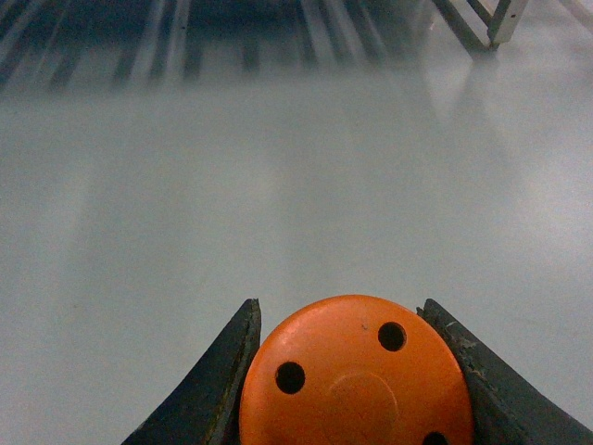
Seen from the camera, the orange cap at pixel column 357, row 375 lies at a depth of 7.2 cm.
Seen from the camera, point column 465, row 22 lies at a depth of 124.5 cm.
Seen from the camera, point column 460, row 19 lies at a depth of 126.1 cm.
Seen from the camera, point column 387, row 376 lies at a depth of 7.2 cm.
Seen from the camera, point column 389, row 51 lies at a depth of 115.4 cm.
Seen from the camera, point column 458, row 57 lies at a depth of 113.4 cm.
